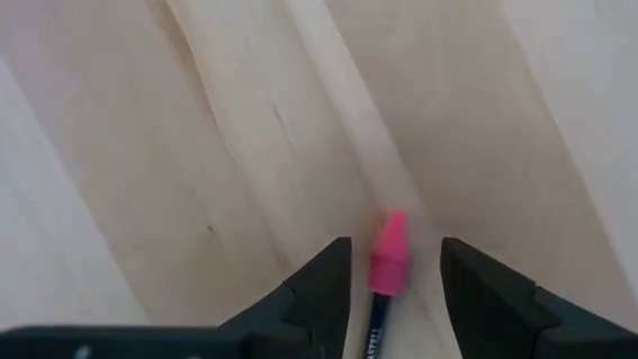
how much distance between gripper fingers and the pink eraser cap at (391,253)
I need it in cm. 0.4 cm from the fingertips.
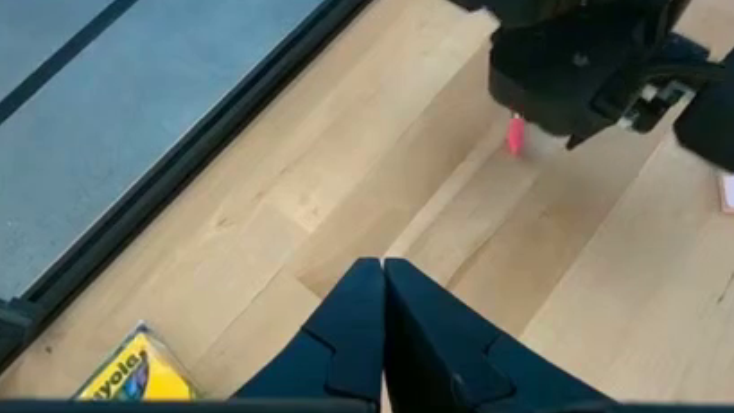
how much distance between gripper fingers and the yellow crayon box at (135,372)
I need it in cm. 27.1 cm from the fingertips.
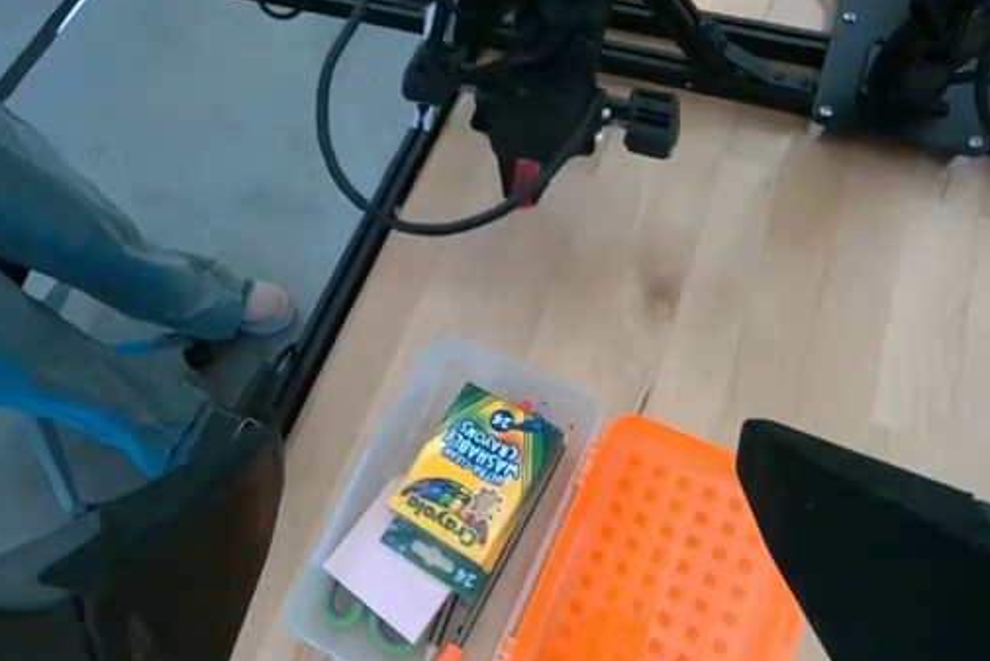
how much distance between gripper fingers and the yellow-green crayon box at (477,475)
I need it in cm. 29.4 cm from the fingertips.
